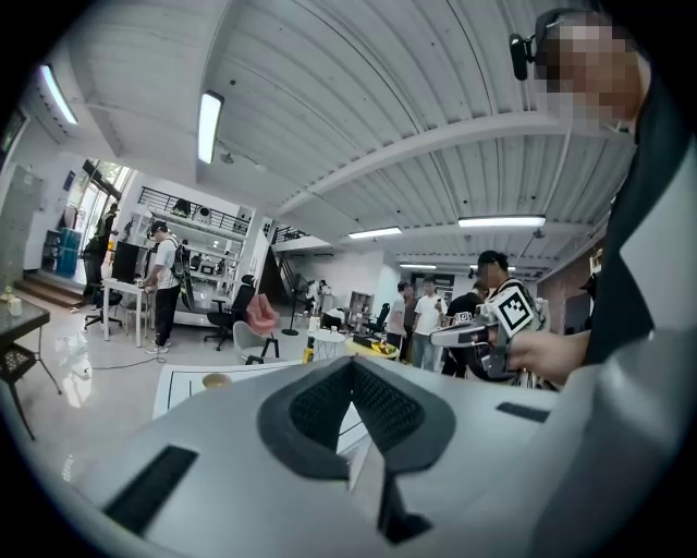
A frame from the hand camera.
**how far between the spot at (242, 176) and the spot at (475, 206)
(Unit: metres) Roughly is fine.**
3.97 m

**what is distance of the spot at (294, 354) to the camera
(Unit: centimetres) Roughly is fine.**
253 cm

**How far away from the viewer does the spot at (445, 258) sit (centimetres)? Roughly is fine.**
449 cm

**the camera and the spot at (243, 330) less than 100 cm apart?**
No

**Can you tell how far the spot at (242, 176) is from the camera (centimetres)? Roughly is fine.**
239 cm

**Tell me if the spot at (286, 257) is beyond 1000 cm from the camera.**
No

